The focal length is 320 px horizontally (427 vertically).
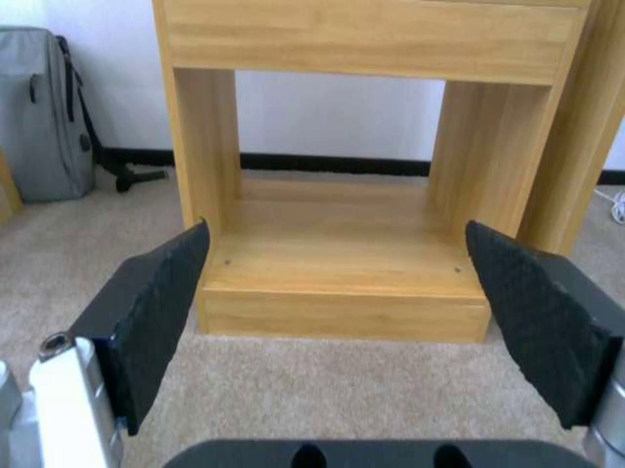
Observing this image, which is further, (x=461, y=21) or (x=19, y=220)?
(x=19, y=220)

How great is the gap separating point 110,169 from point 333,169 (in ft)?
2.50

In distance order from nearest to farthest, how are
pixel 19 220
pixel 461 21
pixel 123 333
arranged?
pixel 123 333, pixel 461 21, pixel 19 220

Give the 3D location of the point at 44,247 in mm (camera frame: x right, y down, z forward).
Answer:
(-712, 29, 831)

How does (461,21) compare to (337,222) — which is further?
(337,222)

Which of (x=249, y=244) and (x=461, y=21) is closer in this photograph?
(x=461, y=21)

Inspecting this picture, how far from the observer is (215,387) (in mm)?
569

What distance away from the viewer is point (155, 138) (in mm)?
1144

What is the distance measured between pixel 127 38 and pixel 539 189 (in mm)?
1183

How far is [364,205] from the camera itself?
84.3cm

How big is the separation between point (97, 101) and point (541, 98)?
1272 mm

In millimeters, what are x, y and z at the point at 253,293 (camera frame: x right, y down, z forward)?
(-113, 86, 604)

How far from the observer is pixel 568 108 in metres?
0.51

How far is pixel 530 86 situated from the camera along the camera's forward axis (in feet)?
1.64

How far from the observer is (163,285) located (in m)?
0.09

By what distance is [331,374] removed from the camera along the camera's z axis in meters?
0.59

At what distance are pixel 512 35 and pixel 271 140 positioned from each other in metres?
0.84

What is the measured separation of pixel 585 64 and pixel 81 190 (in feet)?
4.18

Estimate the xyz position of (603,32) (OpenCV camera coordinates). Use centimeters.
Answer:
(42.8, -22.2, 46.1)

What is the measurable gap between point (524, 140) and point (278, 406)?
1.733ft

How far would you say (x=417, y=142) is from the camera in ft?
3.81

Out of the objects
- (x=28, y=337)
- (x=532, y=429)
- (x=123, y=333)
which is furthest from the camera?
(x=28, y=337)

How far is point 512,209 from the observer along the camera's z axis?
20.98 inches
